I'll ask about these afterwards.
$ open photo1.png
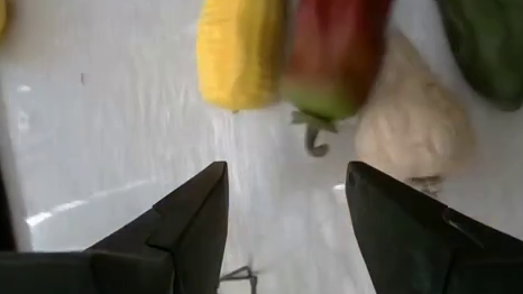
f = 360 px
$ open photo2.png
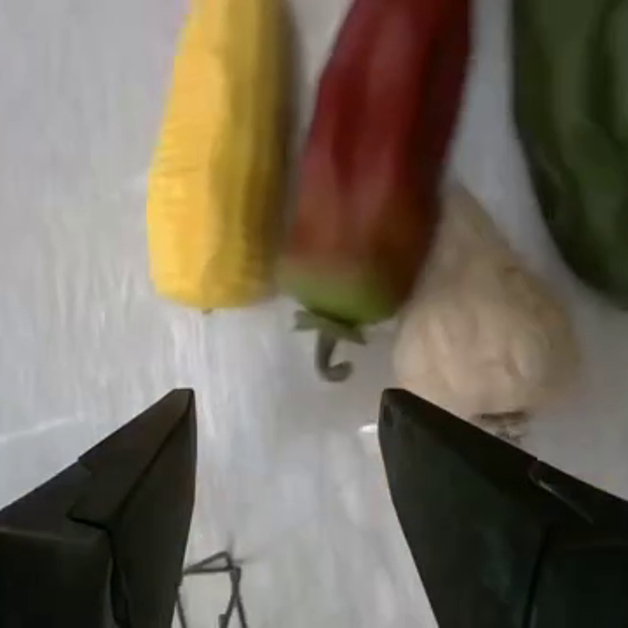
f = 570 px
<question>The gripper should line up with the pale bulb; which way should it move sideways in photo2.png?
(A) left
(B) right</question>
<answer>B</answer>
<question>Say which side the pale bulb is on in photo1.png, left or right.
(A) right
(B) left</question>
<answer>A</answer>
